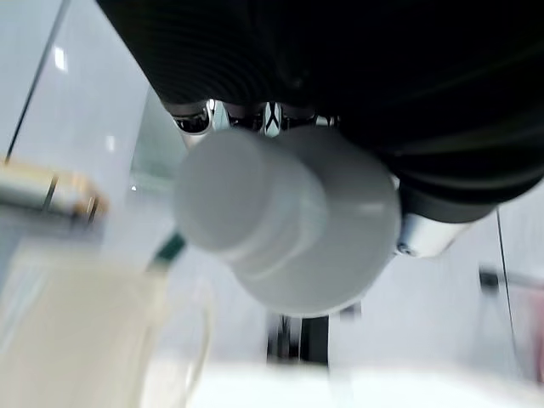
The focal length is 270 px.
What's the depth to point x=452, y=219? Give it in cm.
7.8 cm
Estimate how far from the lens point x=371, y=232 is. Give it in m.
0.075 m
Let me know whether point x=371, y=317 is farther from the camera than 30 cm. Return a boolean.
True
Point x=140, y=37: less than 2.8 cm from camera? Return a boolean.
False
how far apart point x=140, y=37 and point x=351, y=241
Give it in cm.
7.5 cm
